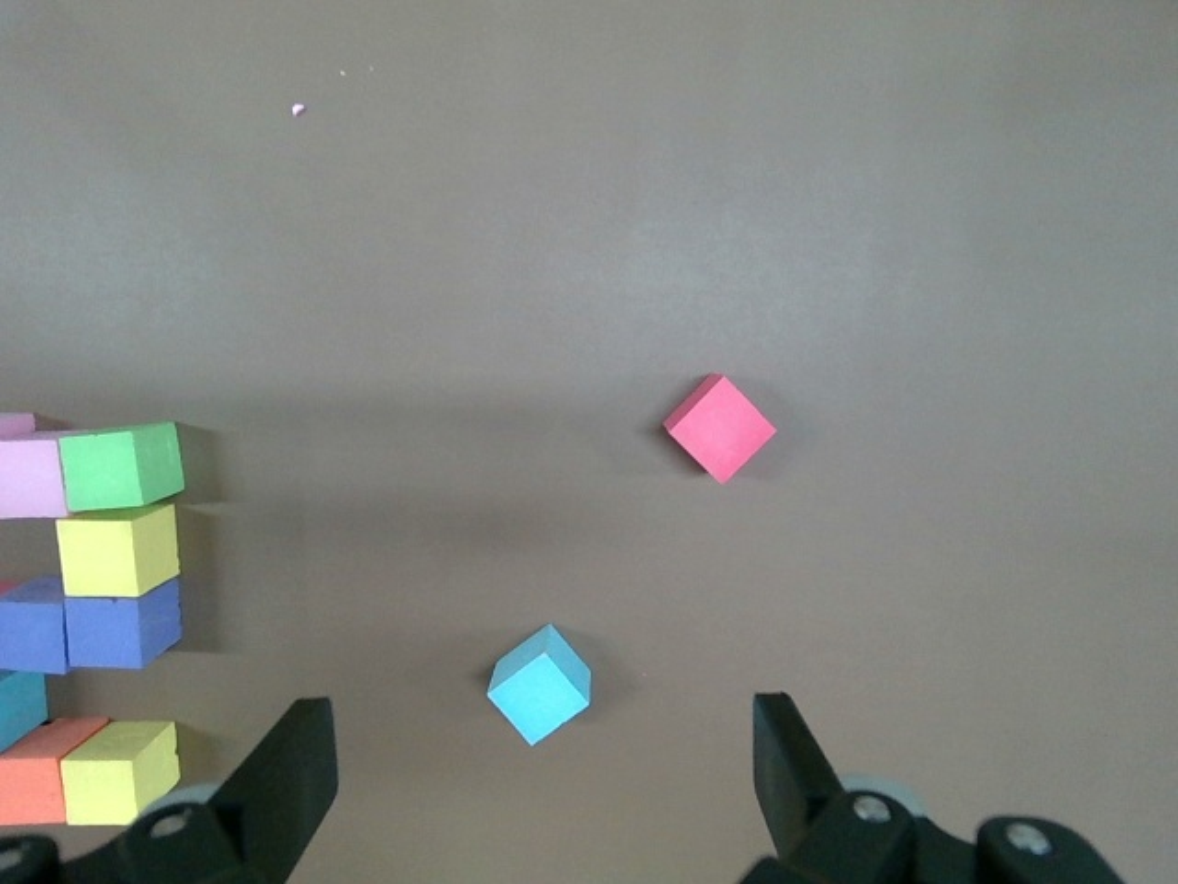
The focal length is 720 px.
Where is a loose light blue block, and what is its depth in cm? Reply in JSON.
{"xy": [538, 678], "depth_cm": 57.0}
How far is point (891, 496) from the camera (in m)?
0.608
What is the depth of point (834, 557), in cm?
61.6
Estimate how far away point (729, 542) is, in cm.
61.5
